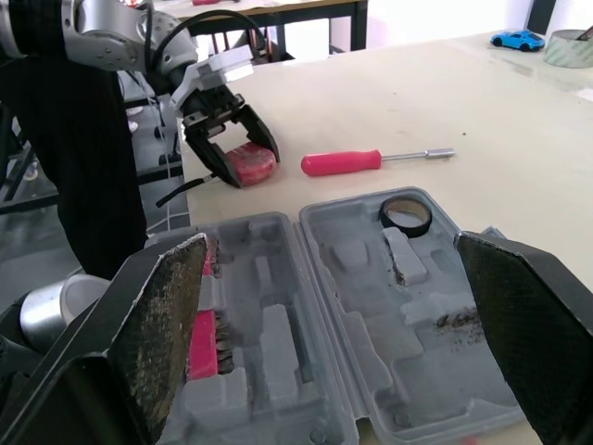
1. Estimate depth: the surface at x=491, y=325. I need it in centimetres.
about 8.4 cm
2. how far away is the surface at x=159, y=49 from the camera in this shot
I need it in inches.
about 13.3 in
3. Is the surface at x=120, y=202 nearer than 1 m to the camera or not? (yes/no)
yes
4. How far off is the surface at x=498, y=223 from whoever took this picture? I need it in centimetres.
about 30.3 cm
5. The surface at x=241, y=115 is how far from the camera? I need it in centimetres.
about 38.9 cm
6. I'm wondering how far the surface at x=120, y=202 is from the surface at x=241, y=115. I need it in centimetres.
about 58.0 cm
